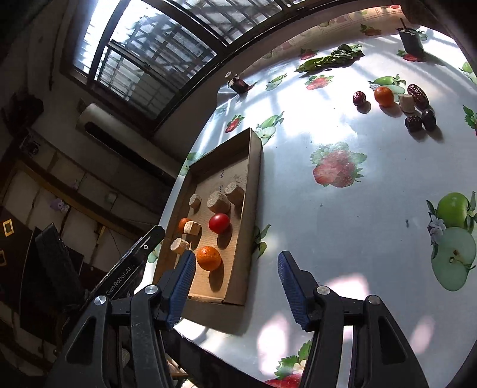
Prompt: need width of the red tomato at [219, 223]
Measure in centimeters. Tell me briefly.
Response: Maybe 3.2 centimetres.

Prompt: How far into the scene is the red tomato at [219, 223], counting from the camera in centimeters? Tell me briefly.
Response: Approximately 26.2 centimetres.

